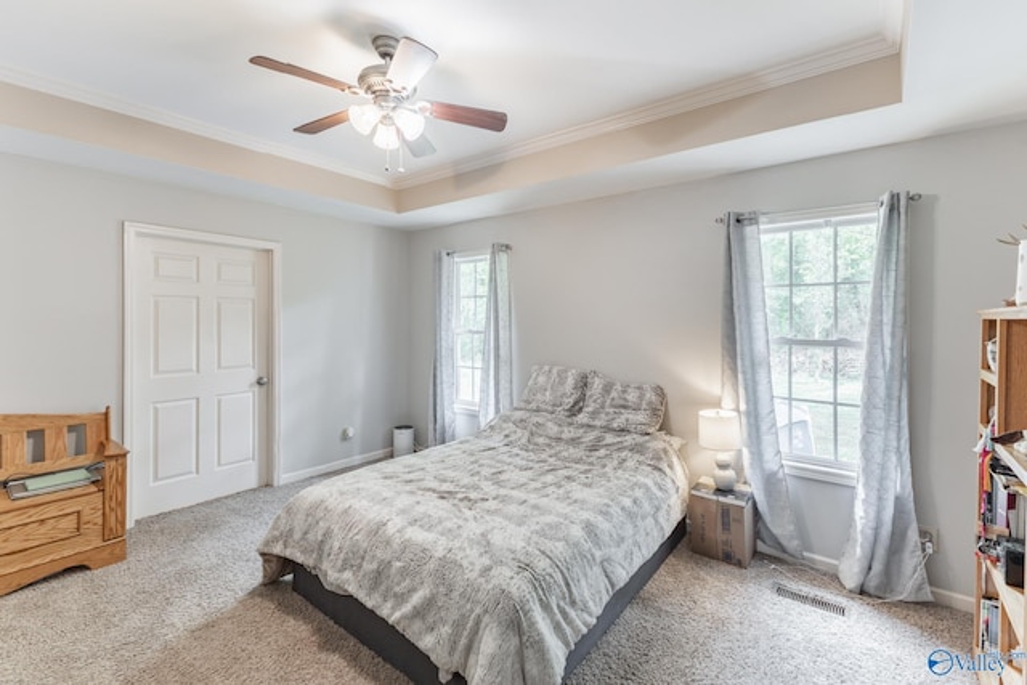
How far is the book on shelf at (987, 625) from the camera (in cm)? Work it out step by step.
Edge pixels: (990, 598), (988, 652)
Physical size ≈ 20.0 cm
Size in pixels = √((990 - 988)² + (652 - 598)²) = 54 px
Focal length ≈ 460 px
Depth = focal length × physical size / size in pixels = 460 × 20.0 / 54 = 170.4 cm
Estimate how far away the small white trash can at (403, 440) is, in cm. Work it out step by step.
Edge pixels: (403, 424), (403, 455)
Physical size ≈ 31.5 cm
Size in pixels = 455 - 424 = 31 px
Depth = focal length × physical size / size in pixels = 460 × 31.5 / 31 = 467.4 cm
